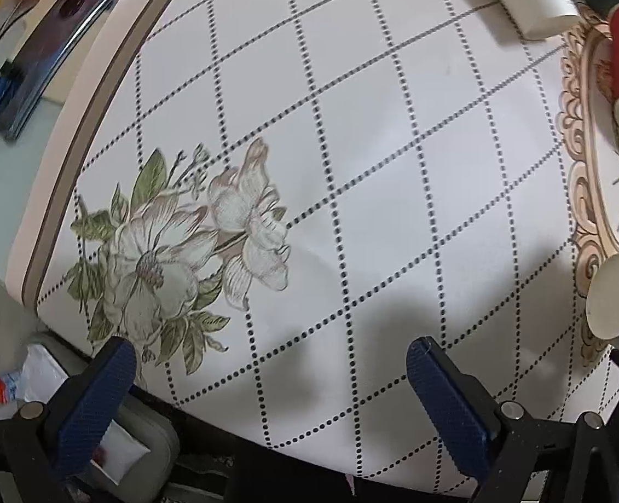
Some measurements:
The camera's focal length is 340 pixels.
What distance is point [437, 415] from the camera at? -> 9.0 cm
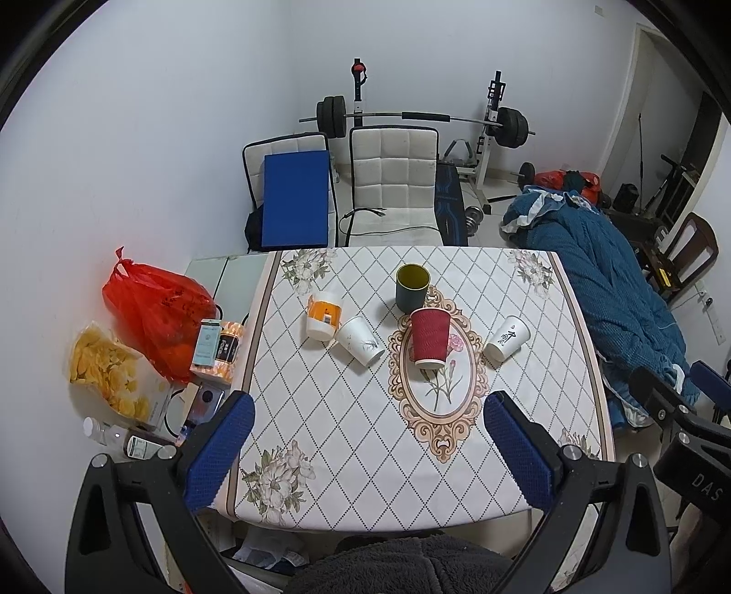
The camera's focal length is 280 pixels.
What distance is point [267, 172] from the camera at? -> 111.3 cm
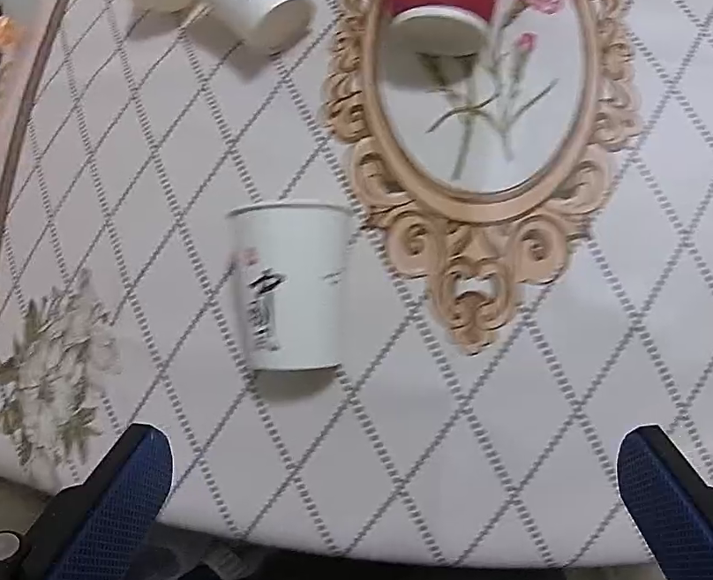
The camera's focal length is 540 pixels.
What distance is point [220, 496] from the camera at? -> 34.6 cm
